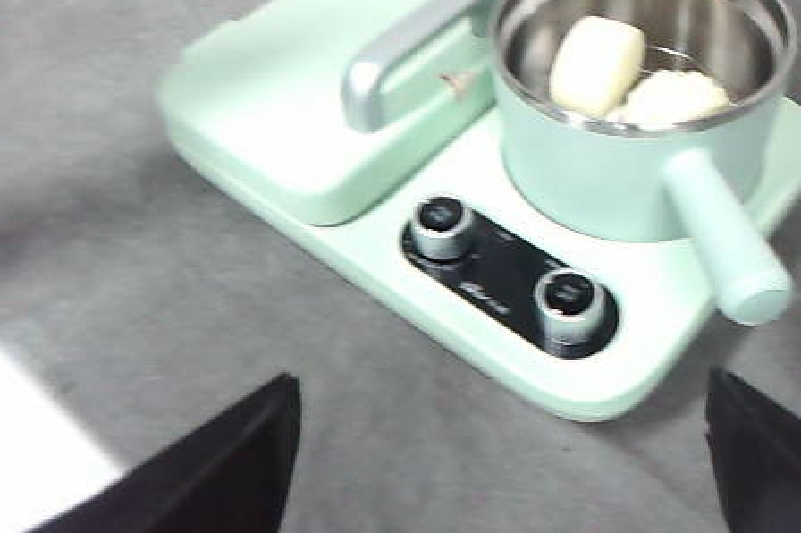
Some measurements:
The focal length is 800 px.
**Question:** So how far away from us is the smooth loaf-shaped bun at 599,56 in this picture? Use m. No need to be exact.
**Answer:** approx. 0.44 metres

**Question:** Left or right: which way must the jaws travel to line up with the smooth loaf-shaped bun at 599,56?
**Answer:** right

